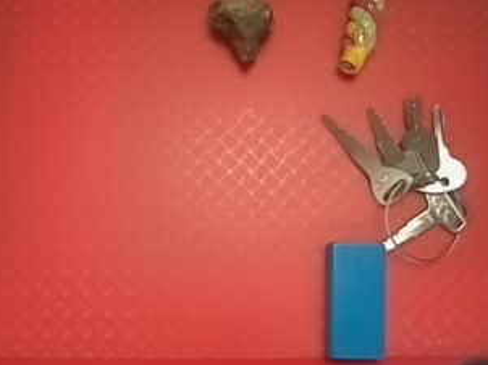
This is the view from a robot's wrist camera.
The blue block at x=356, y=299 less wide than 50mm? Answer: yes
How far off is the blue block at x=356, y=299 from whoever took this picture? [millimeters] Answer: 281mm
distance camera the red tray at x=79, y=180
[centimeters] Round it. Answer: 30cm
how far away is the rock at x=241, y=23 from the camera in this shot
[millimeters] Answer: 275mm
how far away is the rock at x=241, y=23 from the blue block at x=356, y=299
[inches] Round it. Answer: 6in
